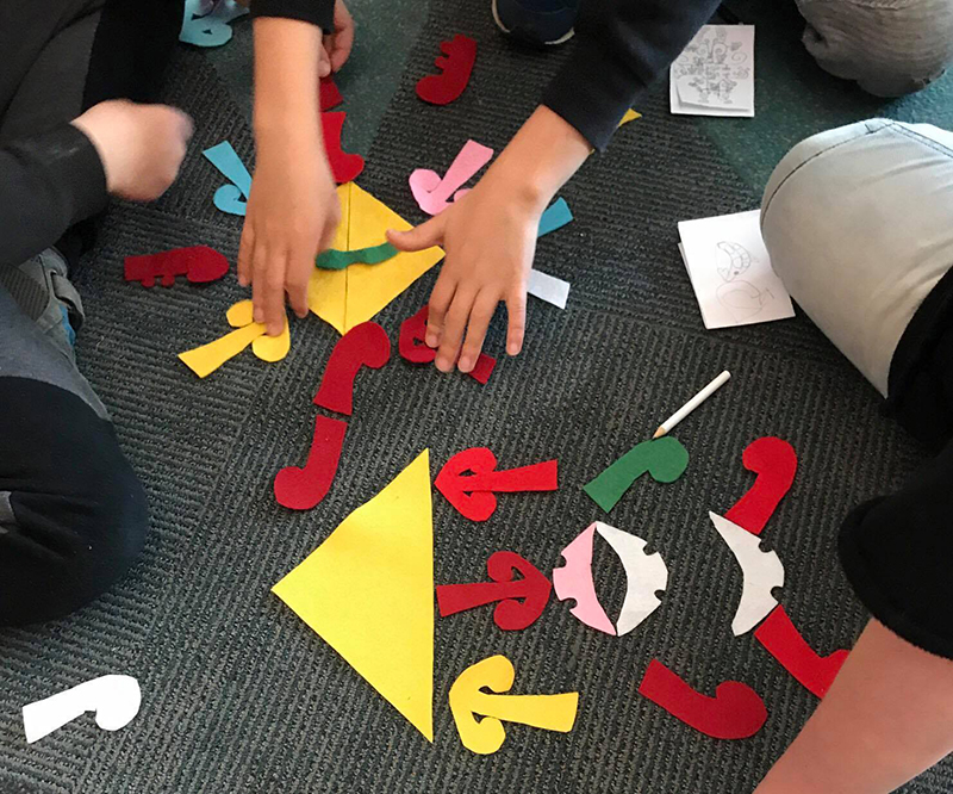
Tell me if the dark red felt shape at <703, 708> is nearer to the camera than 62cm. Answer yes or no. No
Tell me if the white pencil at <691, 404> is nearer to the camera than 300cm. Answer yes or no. Yes
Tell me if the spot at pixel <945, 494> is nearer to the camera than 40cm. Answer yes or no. No
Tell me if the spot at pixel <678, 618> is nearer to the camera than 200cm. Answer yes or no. Yes
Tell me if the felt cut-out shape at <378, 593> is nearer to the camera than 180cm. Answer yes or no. Yes
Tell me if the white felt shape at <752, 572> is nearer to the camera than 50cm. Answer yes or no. No
